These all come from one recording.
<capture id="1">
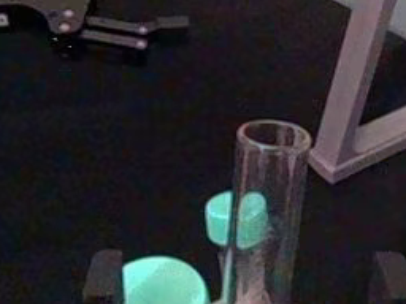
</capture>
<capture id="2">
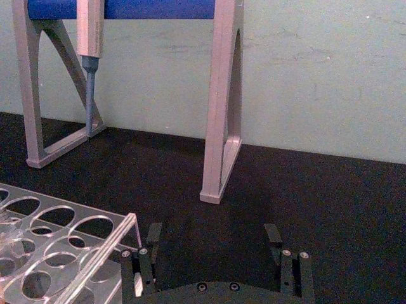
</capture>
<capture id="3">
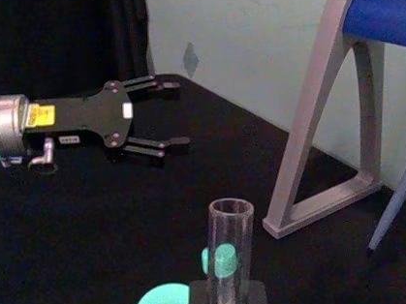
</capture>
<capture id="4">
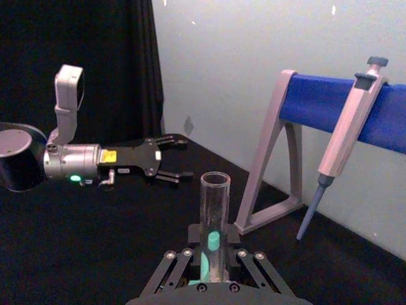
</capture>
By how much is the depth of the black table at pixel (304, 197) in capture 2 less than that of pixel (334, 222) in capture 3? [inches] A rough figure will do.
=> 4 inches.
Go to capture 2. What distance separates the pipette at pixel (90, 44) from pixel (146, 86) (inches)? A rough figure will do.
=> 7 inches.
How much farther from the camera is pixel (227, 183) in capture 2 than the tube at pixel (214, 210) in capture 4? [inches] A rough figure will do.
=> 8 inches.
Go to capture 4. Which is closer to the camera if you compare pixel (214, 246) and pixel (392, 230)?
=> Pixel (214, 246).
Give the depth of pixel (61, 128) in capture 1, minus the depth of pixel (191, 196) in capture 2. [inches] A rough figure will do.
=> 5 inches.
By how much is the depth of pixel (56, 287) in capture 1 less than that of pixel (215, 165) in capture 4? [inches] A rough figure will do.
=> 13 inches.
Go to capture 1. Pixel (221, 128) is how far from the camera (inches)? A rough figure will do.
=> 18 inches.
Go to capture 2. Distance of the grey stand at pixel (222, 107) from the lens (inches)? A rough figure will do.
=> 11 inches.
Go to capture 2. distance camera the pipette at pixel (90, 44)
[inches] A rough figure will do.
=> 11 inches.
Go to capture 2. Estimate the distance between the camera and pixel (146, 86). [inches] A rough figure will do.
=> 18 inches.
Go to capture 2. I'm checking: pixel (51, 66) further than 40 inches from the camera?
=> No.
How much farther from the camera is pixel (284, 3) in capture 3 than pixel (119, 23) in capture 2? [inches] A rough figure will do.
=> 4 inches.
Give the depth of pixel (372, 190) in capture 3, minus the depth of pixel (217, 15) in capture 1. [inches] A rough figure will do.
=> -5 inches.
